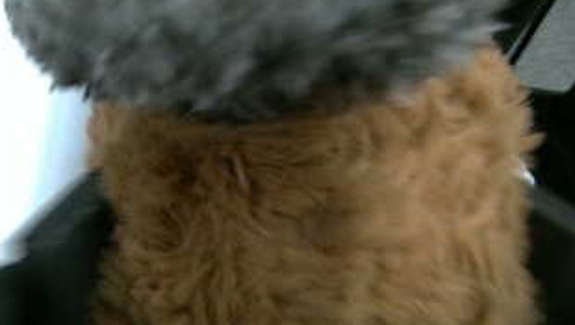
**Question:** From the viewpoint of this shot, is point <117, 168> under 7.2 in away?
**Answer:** yep

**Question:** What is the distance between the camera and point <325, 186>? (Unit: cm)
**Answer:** ~6.7 cm

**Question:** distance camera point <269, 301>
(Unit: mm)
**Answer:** ~65 mm

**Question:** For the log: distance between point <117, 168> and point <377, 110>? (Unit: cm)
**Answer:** ~4.9 cm

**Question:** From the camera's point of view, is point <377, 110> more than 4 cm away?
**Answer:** yep

